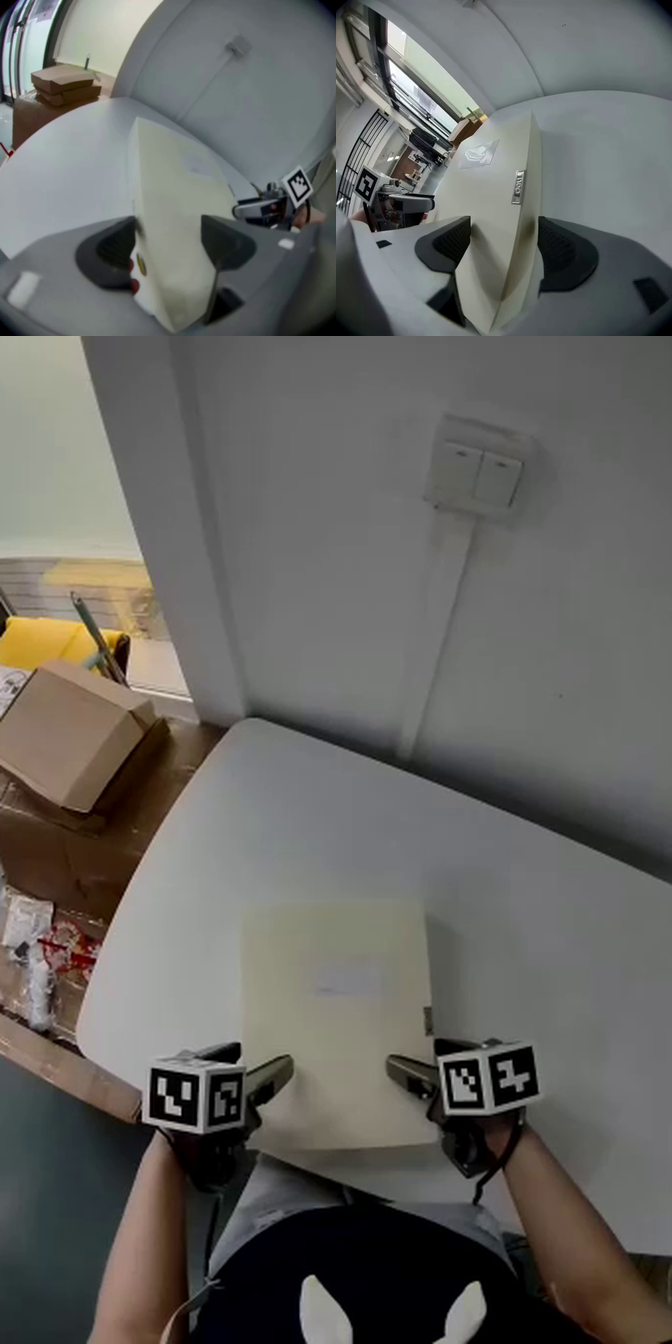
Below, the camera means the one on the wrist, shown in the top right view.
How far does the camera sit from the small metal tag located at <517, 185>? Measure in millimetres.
105

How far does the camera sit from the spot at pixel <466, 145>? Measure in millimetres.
265

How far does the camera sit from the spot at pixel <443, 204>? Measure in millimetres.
166

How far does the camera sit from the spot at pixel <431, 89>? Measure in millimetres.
952

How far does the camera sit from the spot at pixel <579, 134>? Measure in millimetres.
156

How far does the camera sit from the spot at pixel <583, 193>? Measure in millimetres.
108

